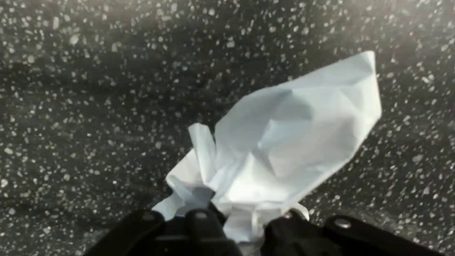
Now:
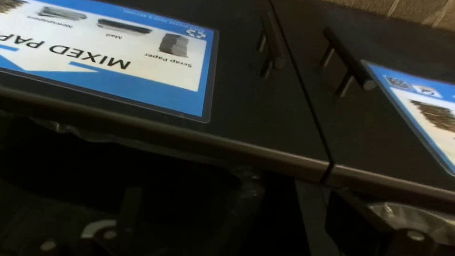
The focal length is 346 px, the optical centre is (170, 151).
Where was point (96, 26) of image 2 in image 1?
out of view
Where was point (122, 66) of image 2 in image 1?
out of view
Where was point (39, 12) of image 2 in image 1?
out of view
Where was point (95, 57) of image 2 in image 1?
out of view
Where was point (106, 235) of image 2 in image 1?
on the gripper
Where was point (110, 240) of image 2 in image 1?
on the gripper
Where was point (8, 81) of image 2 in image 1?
out of view
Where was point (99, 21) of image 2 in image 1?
out of view
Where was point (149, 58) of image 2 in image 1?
out of view
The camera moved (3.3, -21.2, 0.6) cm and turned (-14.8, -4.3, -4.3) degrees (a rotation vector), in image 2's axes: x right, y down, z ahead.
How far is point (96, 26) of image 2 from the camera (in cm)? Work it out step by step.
Same point in image 1: out of view, so can't triangulate
Depth ~ 36.7 cm
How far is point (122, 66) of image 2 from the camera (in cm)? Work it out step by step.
Same point in image 1: out of view, so can't triangulate
Depth ~ 30.4 cm
